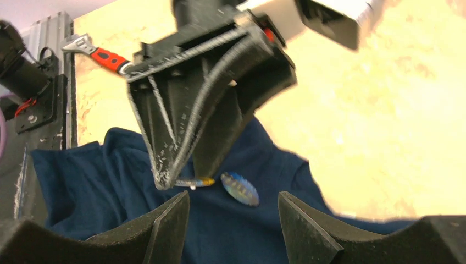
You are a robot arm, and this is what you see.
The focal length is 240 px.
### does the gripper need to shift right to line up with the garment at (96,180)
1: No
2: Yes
1

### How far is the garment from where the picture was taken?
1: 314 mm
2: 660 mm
1

